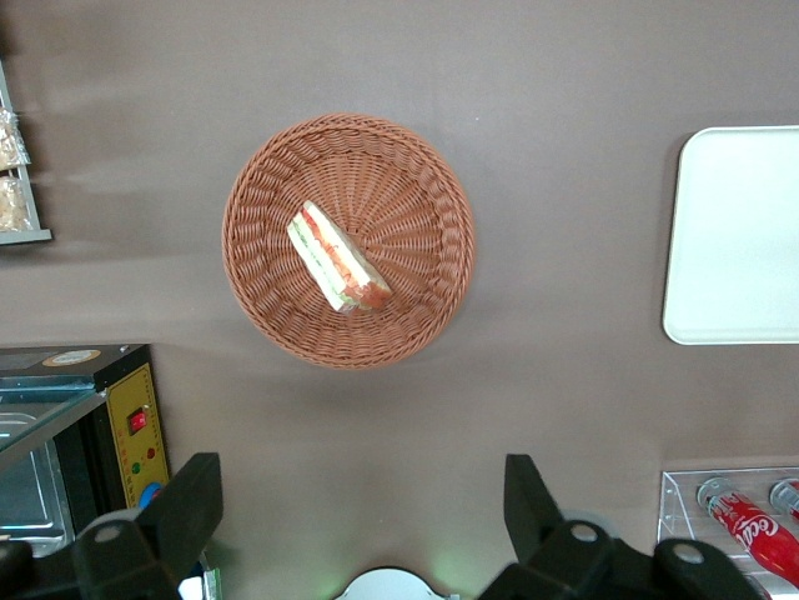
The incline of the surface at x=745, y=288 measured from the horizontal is 1°.
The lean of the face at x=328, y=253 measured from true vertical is 49°.
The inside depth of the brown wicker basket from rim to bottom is 43 mm.
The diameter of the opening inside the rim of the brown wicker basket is 278 mm.
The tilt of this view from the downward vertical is 12°.
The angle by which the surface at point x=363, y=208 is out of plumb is 88°.
